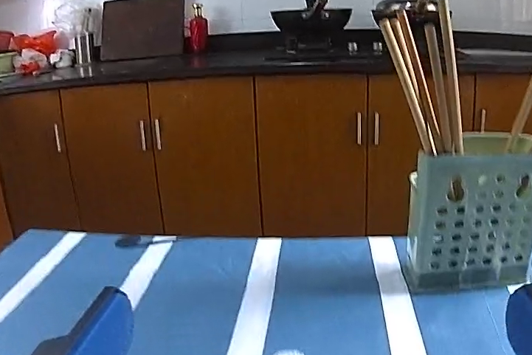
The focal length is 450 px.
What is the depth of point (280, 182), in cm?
161.5
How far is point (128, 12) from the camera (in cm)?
191.7
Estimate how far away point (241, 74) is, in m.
1.50
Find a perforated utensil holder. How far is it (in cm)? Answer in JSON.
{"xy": [477, 206], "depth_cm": 40.3}
